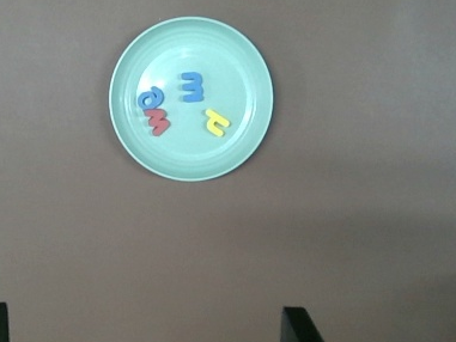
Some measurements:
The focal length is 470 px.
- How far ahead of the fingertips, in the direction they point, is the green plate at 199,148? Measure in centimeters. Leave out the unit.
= 43.2
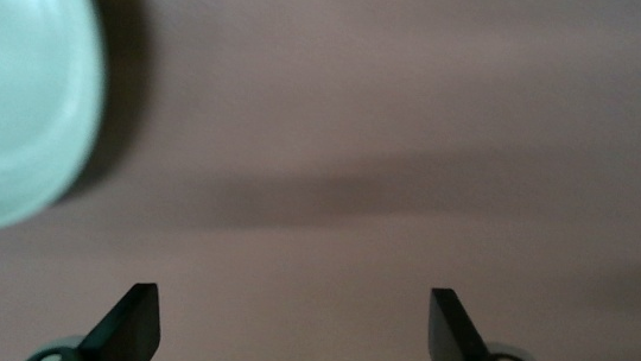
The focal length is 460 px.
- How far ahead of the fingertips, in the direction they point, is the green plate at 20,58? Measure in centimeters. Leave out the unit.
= 6.9
